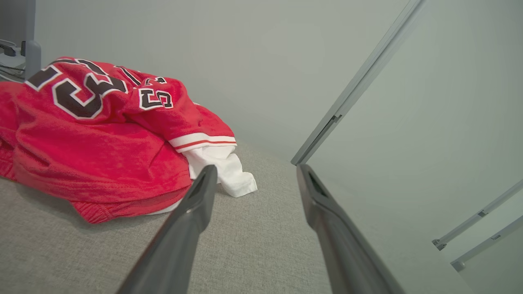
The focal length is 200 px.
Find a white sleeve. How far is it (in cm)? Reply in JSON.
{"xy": [237, 180], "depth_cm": 29.1}
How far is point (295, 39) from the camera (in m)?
0.63
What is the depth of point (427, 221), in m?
1.05
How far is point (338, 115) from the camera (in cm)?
77.0
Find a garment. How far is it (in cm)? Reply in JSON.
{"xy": [108, 132], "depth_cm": 19.6}
